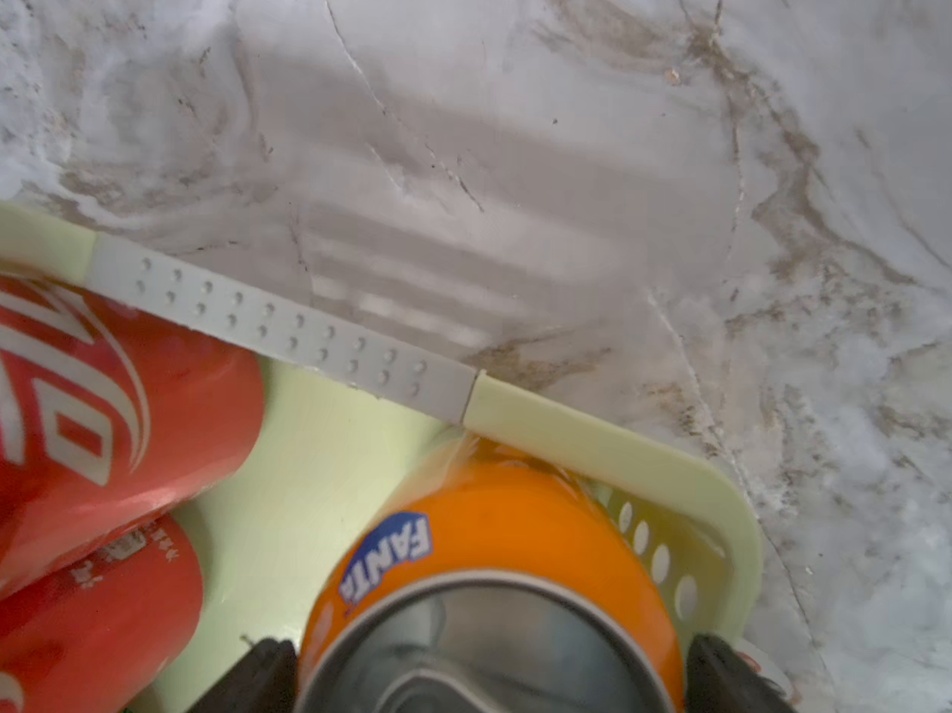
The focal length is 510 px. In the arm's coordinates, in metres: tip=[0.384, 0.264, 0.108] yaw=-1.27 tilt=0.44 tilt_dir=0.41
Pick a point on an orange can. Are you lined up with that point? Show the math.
Orange can: at (489, 702)
Spot straight below the gripper: (495, 664)
Offset right in the picture ~ 0.001 m
Offset up in the picture ~ 0.009 m (as if seen from straight overhead; perspective puts the point's pixel below the landing spot)
Picture right, in the arm's axes = (cos(yaw), sin(yaw)) = (cos(-1.27), sin(-1.27)) = (0.296, -0.955)
Picture up, in the arm's axes = (-sin(yaw), cos(yaw)) = (0.955, 0.296)
Move = offset right * picture right + offset up * picture up = 0.001 * (0.296, -0.955) + 0.009 * (0.955, 0.296) = (0.009, 0.002) m
Target = tip + move = (0.384, 0.264) + (0.009, 0.002) = (0.393, 0.266) m
Length of the move = sqrt(0.009**2 + 0.002**2) = 0.009 m
Lined up (within 0.02 m)? 0.009 < 0.02, so yes
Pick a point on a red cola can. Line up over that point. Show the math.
Red cola can: at (1, 412)
Spot straight below the gripper: (495, 664)
Offset right in the picture ~ -0.081 m
Offset up in the picture ~ 0.044 m
Picture right, in the arm's axes = (cos(yaw), sin(yaw)) = (cos(-1.27), sin(-1.27)) = (0.296, -0.955)
Picture up, in the arm's axes = (-sin(yaw), cos(yaw)) = (0.955, 0.296)
Move = offset right * picture right + offset up * picture up = -0.081 * (0.296, -0.955) + 0.044 * (0.955, 0.296) = (0.018, 0.090) m
Target = tip + move = (0.384, 0.264) + (0.018, 0.090) = (0.402, 0.354) m
Length of the move = sqrt(0.018**2 + 0.090**2) = 0.092 m
Lined up to begin with (within 0.02 m)? 0.092 >= 0.02, so no
